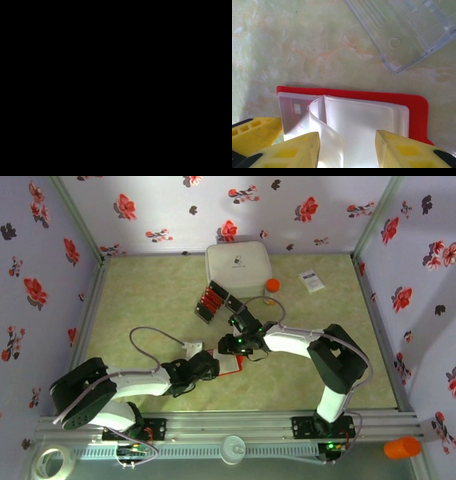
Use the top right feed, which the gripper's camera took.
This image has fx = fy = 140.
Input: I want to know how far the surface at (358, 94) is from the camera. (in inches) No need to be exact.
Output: 4 in.
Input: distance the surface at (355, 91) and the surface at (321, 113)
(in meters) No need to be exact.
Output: 0.04 m.
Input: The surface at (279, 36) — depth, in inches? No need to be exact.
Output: 6 in.
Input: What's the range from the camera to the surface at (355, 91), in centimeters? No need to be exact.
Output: 11 cm.
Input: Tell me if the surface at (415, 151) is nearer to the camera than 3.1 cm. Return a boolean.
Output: False
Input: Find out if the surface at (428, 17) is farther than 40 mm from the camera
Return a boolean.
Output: True
